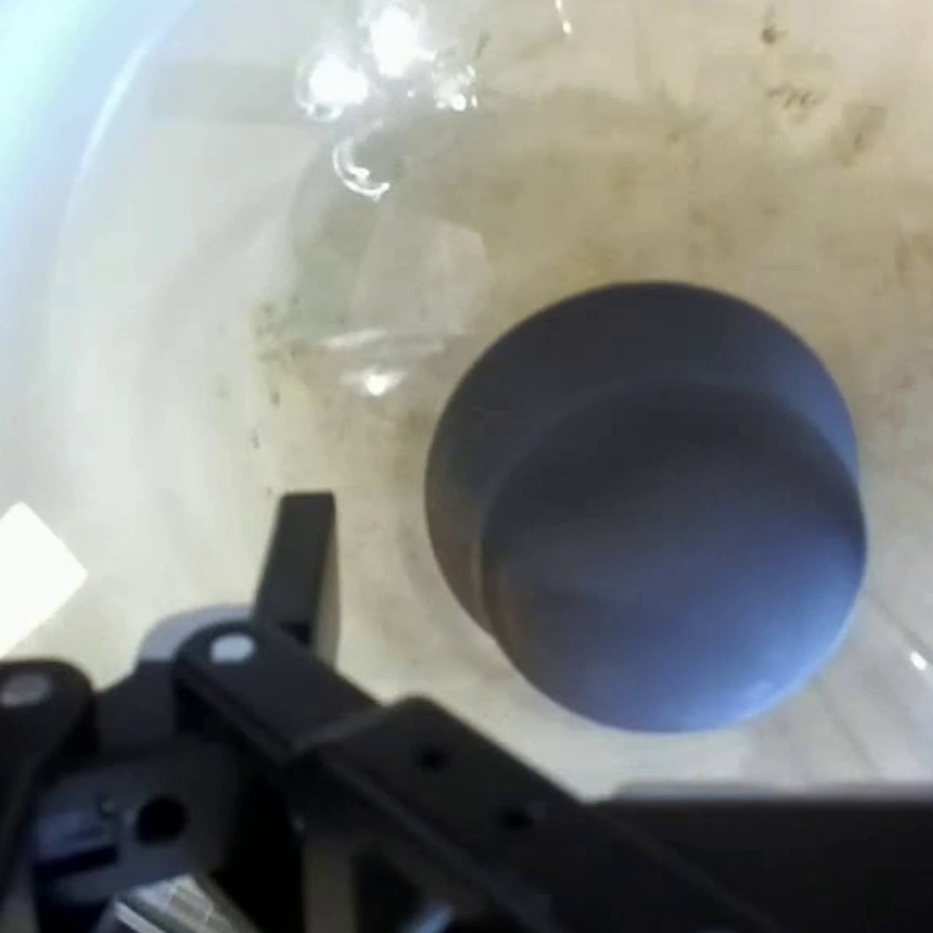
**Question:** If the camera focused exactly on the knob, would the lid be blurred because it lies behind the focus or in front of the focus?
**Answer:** behind the focus

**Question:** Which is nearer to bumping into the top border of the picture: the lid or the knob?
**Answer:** the lid

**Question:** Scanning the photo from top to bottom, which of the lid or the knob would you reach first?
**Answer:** the lid

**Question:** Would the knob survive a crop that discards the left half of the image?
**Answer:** yes

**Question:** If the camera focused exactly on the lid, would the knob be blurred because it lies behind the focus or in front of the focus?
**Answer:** in front of the focus

